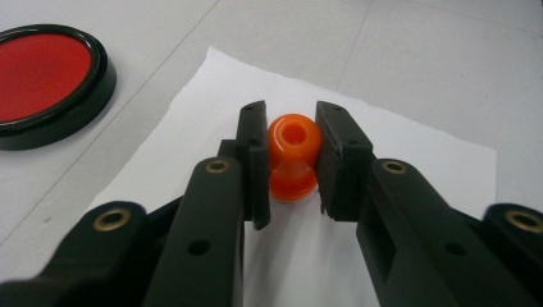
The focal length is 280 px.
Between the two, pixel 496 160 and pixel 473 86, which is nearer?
pixel 496 160

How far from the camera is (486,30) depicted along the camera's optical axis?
17.5 cm

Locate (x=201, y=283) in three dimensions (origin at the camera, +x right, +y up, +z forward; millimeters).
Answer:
(-11, -20, 43)

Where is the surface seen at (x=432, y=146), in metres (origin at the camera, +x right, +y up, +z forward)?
(0.075, 0.003, 0.129)

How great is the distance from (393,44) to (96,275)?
179 mm

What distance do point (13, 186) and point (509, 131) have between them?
224 millimetres

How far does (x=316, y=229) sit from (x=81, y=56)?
0.446 ft

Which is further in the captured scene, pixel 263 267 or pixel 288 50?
pixel 288 50

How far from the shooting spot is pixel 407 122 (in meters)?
0.136

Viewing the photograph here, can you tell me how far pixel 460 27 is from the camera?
17.5 centimetres

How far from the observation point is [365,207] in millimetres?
78

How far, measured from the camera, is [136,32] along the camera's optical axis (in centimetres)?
16.1

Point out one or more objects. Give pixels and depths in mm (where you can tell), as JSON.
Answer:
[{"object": "disc", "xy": [45, 77], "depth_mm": 127}, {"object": "white paper sheet", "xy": [409, 159]}]

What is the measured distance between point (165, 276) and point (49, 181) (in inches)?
4.03

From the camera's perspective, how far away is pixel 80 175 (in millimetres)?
115

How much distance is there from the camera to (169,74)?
14.6 centimetres

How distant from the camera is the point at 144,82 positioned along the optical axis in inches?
5.60

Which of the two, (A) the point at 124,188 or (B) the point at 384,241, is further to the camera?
(A) the point at 124,188
